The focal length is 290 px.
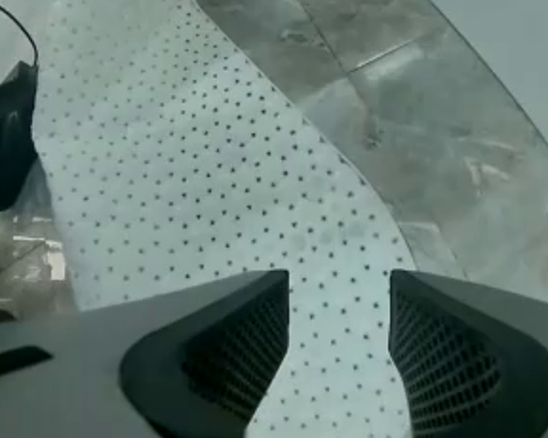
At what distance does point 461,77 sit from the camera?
0.192 m

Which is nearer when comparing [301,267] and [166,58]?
[301,267]

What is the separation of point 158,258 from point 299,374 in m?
0.157

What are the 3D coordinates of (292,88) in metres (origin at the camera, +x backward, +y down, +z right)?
(-0.247, -0.118, 0.014)

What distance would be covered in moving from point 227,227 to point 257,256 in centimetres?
3.6

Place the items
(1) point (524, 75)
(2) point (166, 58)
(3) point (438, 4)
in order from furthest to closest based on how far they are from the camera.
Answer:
(2) point (166, 58), (3) point (438, 4), (1) point (524, 75)

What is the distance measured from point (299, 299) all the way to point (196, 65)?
0.255 m

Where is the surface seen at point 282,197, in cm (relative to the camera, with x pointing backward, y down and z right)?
(-24.0, -1.8, 0.7)

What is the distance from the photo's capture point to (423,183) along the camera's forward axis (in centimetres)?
20.3

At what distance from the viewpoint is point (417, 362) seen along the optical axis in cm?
10.0

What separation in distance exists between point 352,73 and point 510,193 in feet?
0.558

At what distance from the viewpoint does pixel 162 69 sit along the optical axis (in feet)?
0.999

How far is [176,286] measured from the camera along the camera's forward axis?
0.885ft

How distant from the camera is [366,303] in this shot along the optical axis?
0.212 m

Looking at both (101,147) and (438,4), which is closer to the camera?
(438,4)

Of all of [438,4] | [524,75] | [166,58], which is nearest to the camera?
[524,75]

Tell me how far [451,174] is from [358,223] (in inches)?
3.27

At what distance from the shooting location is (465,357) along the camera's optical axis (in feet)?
0.226

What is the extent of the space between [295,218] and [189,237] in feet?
0.328

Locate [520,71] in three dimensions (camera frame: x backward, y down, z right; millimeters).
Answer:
(-148, -101, 186)

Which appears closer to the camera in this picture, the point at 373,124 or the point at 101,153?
the point at 373,124

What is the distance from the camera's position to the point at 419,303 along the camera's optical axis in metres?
0.091

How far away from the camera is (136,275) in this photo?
29.0 cm
